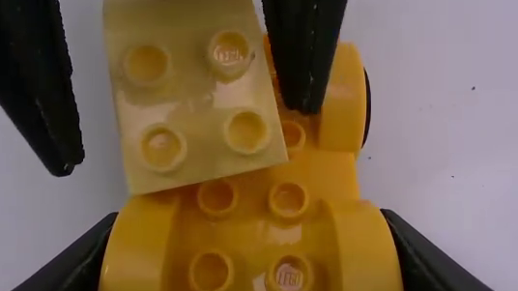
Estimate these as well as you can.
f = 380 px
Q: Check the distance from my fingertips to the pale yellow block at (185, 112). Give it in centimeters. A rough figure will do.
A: 4 centimeters.
